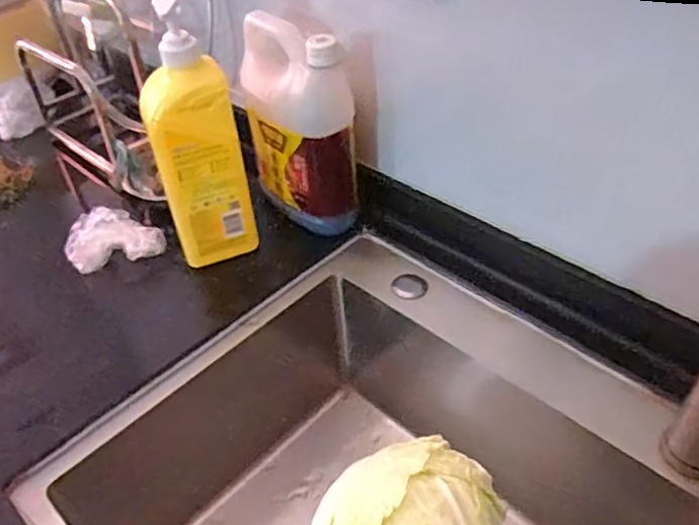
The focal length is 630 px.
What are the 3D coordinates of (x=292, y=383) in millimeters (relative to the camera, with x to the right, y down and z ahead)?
(-66, 139, 727)

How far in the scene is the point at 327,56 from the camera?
1.983ft

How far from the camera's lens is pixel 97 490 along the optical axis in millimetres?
574

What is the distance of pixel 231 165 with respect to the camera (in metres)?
0.645

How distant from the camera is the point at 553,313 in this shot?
2.245 feet

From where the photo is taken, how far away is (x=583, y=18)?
696mm

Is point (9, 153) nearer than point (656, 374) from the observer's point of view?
No

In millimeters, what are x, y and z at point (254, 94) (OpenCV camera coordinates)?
(-104, -184, 695)

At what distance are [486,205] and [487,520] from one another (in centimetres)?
46.5

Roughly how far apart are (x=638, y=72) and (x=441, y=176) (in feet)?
0.775

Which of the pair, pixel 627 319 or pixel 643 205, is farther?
pixel 643 205

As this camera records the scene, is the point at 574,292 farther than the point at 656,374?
Yes

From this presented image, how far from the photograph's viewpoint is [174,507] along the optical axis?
65.8 cm

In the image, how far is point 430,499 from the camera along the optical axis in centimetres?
36.7

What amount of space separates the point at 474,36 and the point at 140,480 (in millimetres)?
586

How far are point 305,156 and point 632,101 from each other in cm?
36.5

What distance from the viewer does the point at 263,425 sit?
0.721 metres

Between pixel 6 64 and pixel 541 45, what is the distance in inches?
35.41

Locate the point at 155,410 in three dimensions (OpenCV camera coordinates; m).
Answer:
(-0.185, 0.142, 0.598)

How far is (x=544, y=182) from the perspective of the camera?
75.8cm

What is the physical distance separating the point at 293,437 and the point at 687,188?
52.4 centimetres

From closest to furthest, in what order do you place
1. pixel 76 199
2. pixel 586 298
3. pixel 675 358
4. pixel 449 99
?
1. pixel 675 358
2. pixel 586 298
3. pixel 449 99
4. pixel 76 199

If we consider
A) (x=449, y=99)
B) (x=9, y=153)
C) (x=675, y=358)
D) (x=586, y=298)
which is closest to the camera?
(x=675, y=358)
